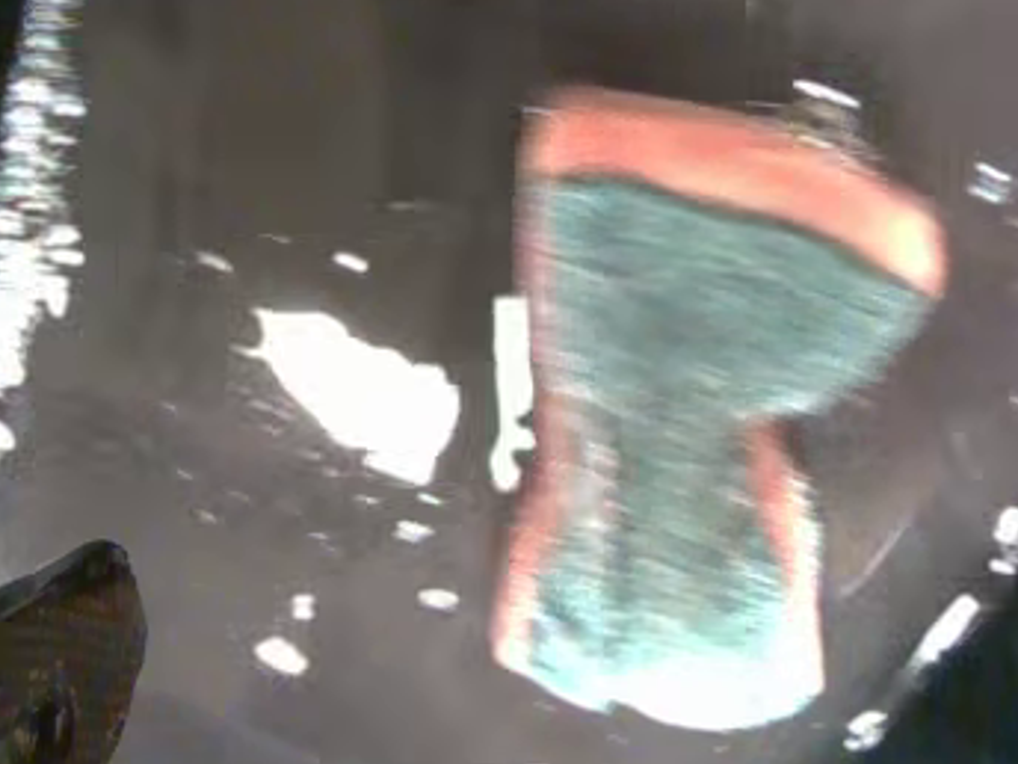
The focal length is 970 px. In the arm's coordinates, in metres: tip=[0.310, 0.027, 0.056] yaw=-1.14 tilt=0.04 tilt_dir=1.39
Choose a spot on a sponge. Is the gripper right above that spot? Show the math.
Sponge: at (708, 433)
Spot straight below the gripper: (611, 397)
Offset right in the picture ≈ 0.013 m
Offset up in the picture ≈ -0.004 m
Picture right, in the arm's axes = (cos(yaw), sin(yaw)) = (cos(-1.14), sin(-1.14)) = (0.418, -0.909)
Picture up, in the arm's axes = (-sin(yaw), cos(yaw)) = (0.909, 0.418)
Move = offset right × picture right + offset up × picture up = 0.013 × (0.418, -0.909) + (-0.004) × (0.909, 0.418) = (0.002, -0.013) m
New position = tip + move = (0.310, 0.027) + (0.002, -0.013) = (0.312, 0.014) m
Length of the move = √(0.002² + (-0.013)²) = 0.013 m
Lined up (within 0.02 m)? 0.013 < 0.02, so yes
